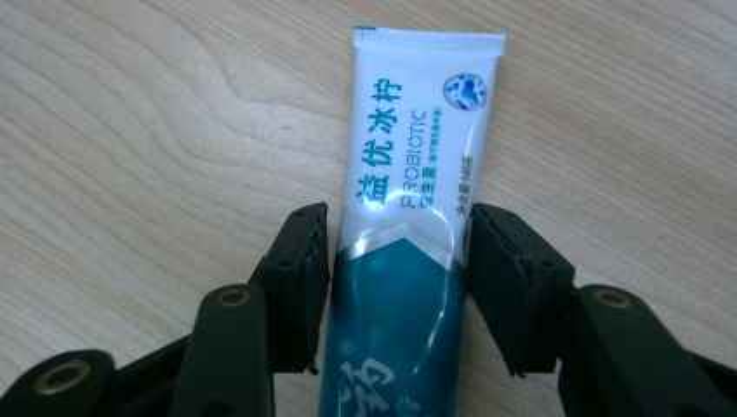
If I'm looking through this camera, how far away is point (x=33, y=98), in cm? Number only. 13.2
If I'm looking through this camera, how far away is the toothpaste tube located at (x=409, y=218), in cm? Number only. 10.0
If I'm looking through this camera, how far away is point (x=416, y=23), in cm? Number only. 12.8
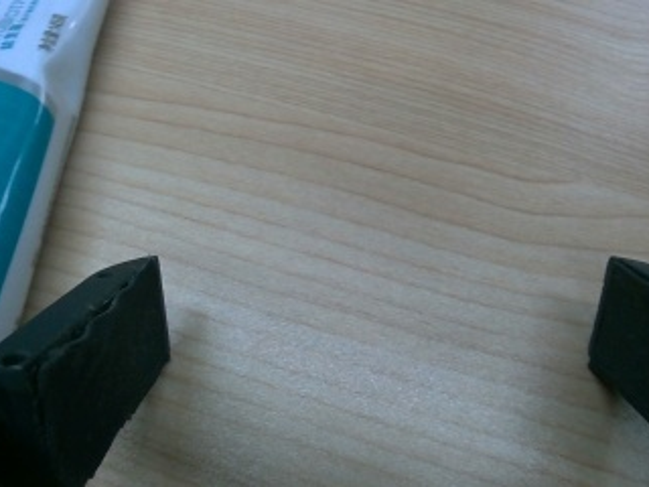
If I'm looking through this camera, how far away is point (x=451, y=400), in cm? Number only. 9.7
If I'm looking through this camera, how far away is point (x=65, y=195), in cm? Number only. 12.0
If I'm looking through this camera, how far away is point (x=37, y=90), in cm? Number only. 11.4
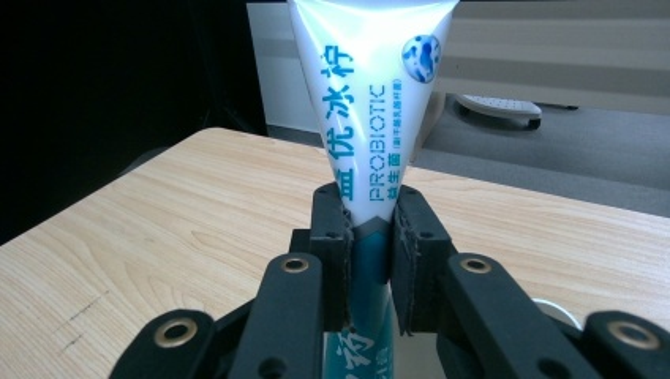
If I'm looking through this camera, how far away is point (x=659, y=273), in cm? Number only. 24.6
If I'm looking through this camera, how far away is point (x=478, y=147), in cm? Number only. 156.5
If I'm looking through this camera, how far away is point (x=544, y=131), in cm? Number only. 163.8
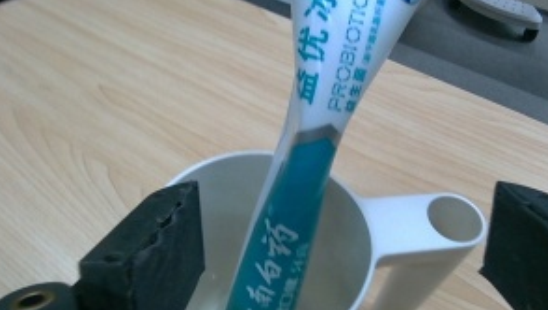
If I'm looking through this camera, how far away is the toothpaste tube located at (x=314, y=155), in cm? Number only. 11.0
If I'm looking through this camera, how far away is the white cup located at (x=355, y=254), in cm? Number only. 13.9
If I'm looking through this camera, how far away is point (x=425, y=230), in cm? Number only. 13.0
